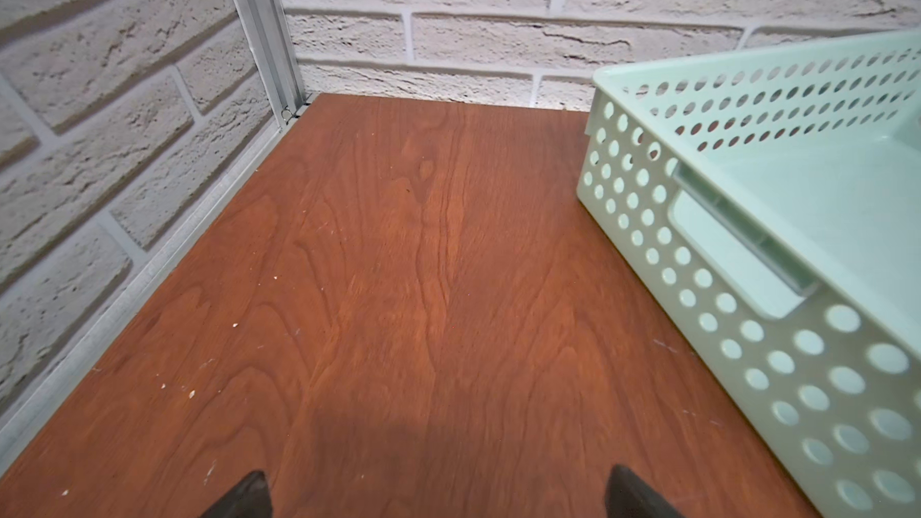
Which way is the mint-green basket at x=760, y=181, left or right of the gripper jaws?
Right
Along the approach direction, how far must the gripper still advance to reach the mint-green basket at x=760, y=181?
21.2 cm
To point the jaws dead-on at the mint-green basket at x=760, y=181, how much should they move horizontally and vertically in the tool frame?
Right: 25.2 cm and up: 3.1 cm
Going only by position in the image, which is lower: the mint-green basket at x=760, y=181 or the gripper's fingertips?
The gripper's fingertips
